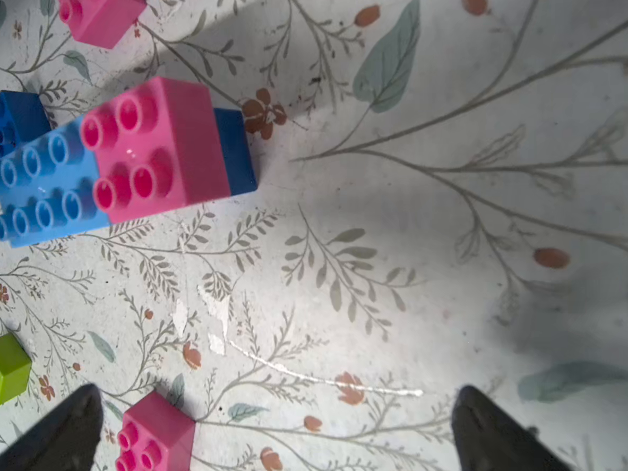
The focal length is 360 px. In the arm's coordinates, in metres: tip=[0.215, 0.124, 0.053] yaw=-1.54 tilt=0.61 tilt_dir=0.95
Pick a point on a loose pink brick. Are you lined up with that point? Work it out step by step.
Loose pink brick: at (157, 446)
Where the gripper would land, going straight down: (343, 331)
Gap right in the picture ≈ -0.085 m
Gap up in the picture ≈ -0.066 m
Picture right, in the arm's axes = (cos(yaw), sin(yaw)) = (cos(-1.54), sin(-1.54)) = (0.031, -1.000)
Picture up, in the arm's axes = (-sin(yaw), cos(yaw)) = (1.000, 0.031)
Move = gap right × picture right + gap up × picture up = -0.085 × (0.031, -1.000) + (-0.066) × (1.000, 0.031) = (-0.069, 0.083) m
Goal = tip + move = (0.215, 0.124) + (-0.069, 0.083) = (0.146, 0.207) m
Length of the move = √((-0.069)² + 0.083²) = 0.108 m
Lined up (within 0.02 m)? 0.108 ≥ 0.02, so no
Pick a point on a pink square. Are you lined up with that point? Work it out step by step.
Pink square: at (157, 147)
Where the gripper would land, going straight down: (343, 331)
Gap right in the picture ≈ -0.031 m
Gap up in the picture ≈ 0.063 m
Picture right, in the arm's axes = (cos(yaw), sin(yaw)) = (cos(-1.54), sin(-1.54)) = (0.031, -1.000)
Picture up, in the arm's axes = (-sin(yaw), cos(yaw)) = (1.000, 0.031)
Move = gap right × picture right + gap up × picture up = -0.031 × (0.031, -1.000) + 0.063 × (1.000, 0.031) = (0.062, 0.033) m
Goal = tip + move = (0.215, 0.124) + (0.062, 0.033) = (0.277, 0.157) m
Length of the move = √(0.062² + 0.033²) = 0.070 m
Lined up (within 0.02 m)? 0.070 ≥ 0.02, so no
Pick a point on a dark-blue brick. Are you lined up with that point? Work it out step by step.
Dark-blue brick: at (236, 153)
Where the gripper would land, going straight down: (343, 331)
Gap right in the picture ≈ -0.041 m
Gap up in the picture ≈ 0.062 m
Picture right, in the arm's axes = (cos(yaw), sin(yaw)) = (cos(-1.54), sin(-1.54)) = (0.031, -1.000)
Picture up, in the arm's axes = (-sin(yaw), cos(yaw)) = (1.000, 0.031)
Move = gap right × picture right + gap up × picture up = -0.041 × (0.031, -1.000) + 0.062 × (1.000, 0.031) = (0.061, 0.043) m
Goal = tip + move = (0.215, 0.124) + (0.061, 0.043) = (0.276, 0.167) m
Length of the move = √(0.061² + 0.043²) = 0.075 m
Lined up (within 0.02 m)? 0.075 ≥ 0.02, so no
